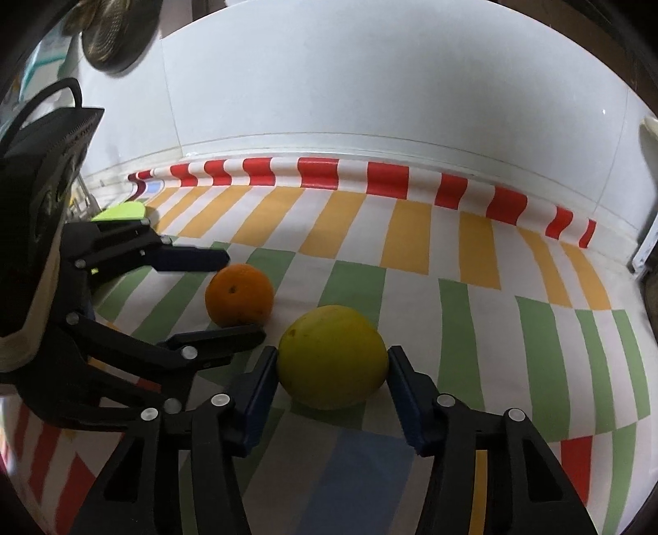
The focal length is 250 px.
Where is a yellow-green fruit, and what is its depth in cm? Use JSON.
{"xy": [332, 361], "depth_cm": 9.4}
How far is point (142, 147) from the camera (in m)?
0.300
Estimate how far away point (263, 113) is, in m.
0.240
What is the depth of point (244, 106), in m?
0.236
